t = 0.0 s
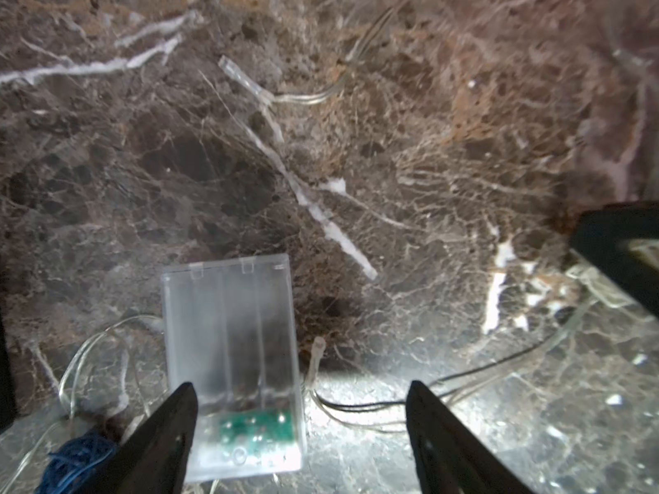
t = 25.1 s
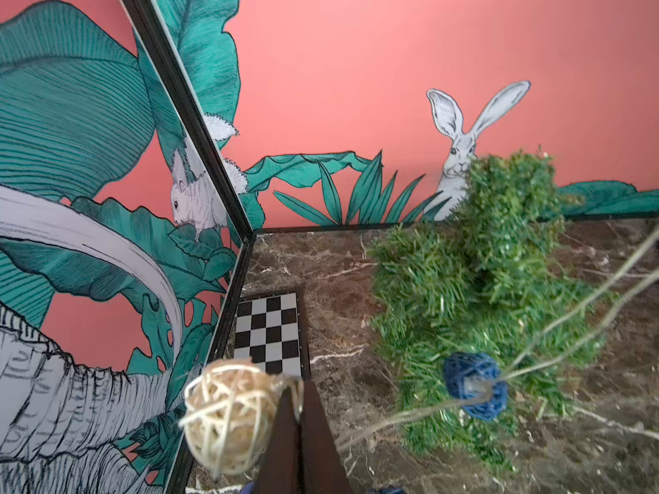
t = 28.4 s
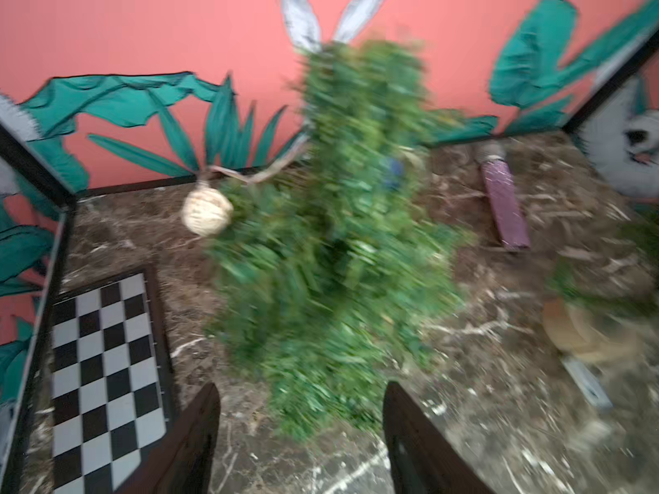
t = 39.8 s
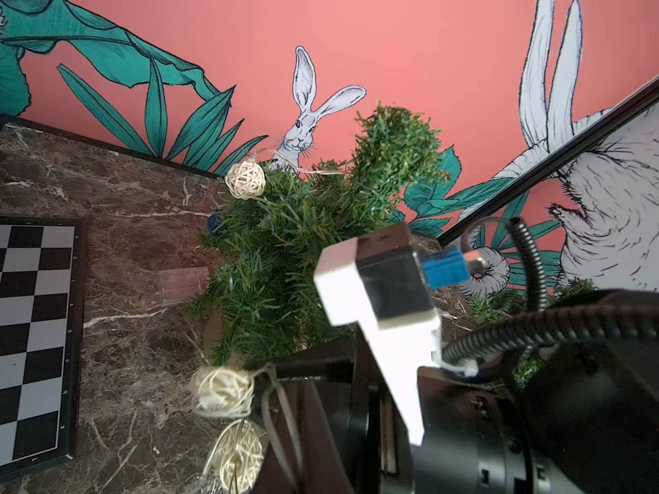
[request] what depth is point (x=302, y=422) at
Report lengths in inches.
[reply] 3.0 inches.
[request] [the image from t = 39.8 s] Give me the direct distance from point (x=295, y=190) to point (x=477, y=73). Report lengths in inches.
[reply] I'd say 22.3 inches.
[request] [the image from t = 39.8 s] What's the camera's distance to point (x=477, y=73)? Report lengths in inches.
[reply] The depth is 23.3 inches.
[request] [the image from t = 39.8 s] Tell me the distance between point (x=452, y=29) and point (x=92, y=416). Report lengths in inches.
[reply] Looks like 30.2 inches.
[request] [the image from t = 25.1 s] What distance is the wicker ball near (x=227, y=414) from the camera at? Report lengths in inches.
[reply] Maybe 3.0 inches.
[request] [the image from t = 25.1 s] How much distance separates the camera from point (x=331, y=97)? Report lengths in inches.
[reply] Its depth is about 20.6 inches.
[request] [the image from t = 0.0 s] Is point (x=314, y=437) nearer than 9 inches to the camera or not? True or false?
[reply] True.
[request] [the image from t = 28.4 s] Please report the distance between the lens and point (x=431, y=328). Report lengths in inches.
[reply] About 18.6 inches.
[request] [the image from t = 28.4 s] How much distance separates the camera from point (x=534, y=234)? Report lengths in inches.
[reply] Close to 23.2 inches.
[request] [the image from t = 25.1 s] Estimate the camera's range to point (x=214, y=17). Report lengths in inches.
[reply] Approximately 17.0 inches.
